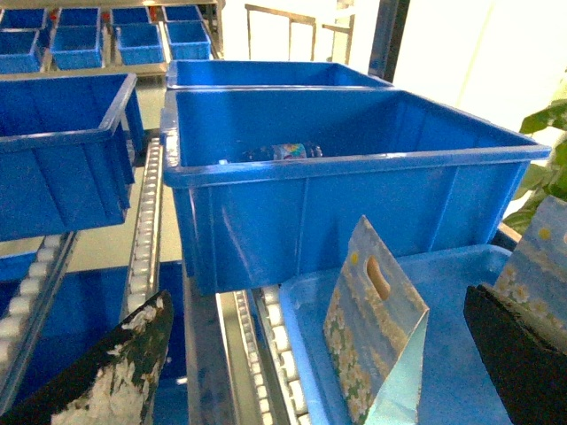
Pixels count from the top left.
lateral offset of the deep blue bin at (431, 173) from the gripper fingers in m? Leave out the unit. Count right as positive.

0.155

Which way should I jog the tool to line it up with the flower gift bag at (375, 327), left or right?

right

What vertical correction in the tool frame aligns the tool tip with the flower gift bag at (375, 327) in m? Leave out the unit. Use signs: + is down.

0.149

